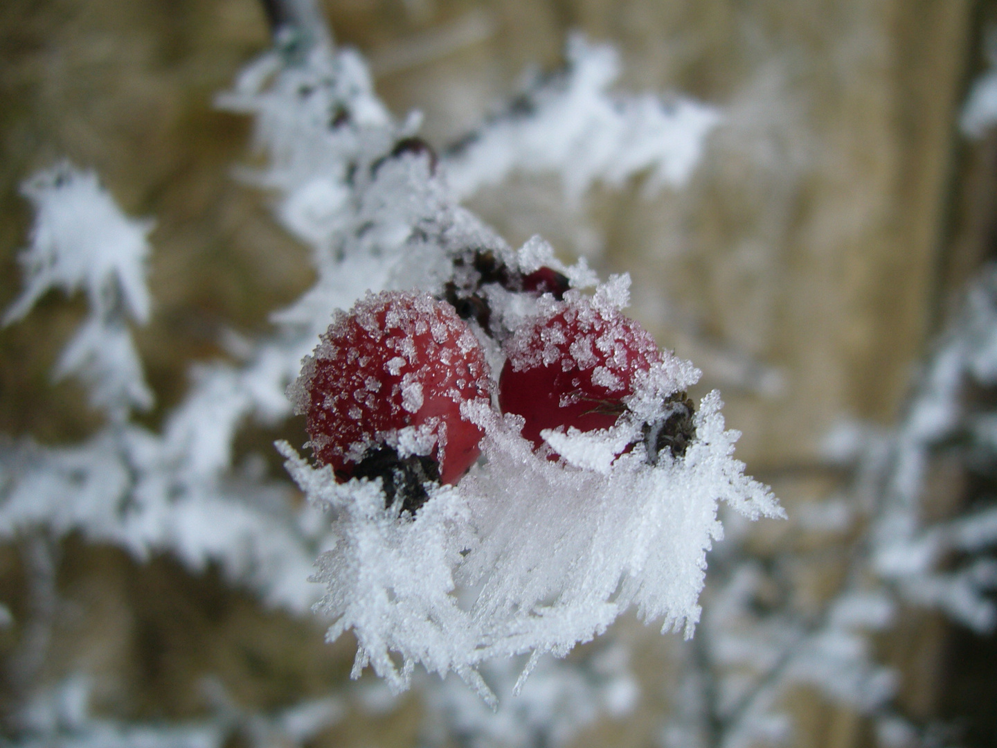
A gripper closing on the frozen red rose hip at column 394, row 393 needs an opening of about 1.1 cm.
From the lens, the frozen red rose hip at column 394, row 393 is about 3.9 cm away.
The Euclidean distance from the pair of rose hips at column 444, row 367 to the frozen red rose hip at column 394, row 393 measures 0.3 cm.
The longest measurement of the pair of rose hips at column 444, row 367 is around 2.1 cm.
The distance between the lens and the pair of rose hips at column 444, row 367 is 4.0 cm.
